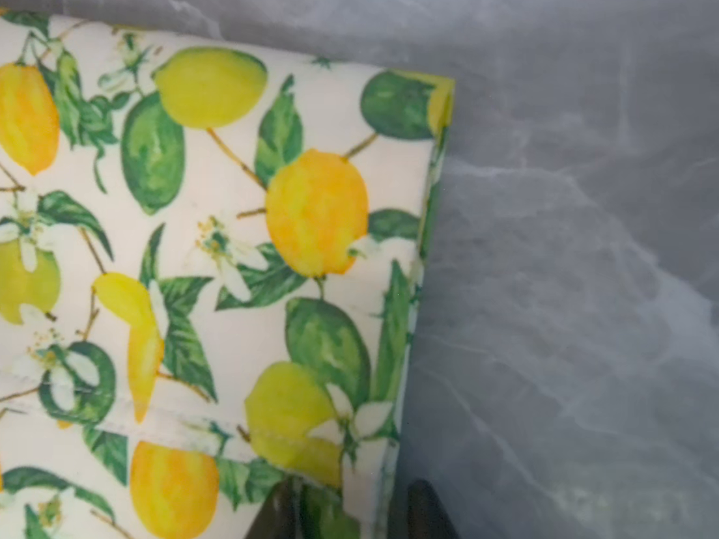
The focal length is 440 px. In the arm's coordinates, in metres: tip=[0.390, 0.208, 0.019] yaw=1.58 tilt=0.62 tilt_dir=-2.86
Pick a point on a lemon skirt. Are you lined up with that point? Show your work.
Lemon skirt: pixel (86, 235)
Spot straight below the gripper: (346, 504)
Gap right in the image ~ -0.060 m
Gap up in the image ~ 0.055 m
Image right, in the arm's axes = (cos(yaw), sin(yaw)) = (cos(1.58), sin(1.58)) = (-0.009, 1.000)
Image up, in the arm's axes = (-sin(yaw), cos(yaw)) = (-1.000, -0.009)
Move = gap right * image right + gap up * image up = -0.060 * (-0.009, 1.000) + 0.055 * (-1.000, -0.009) = (-0.054, -0.060) m
New position = tip + move = (0.390, 0.208) + (-0.054, -0.060) = (0.336, 0.148) m
Length of the move = sqrt((-0.054)**2 + (-0.060)**2) = 0.081 m
Lined up (within 0.02 m)? 0.081 >= 0.02, so no
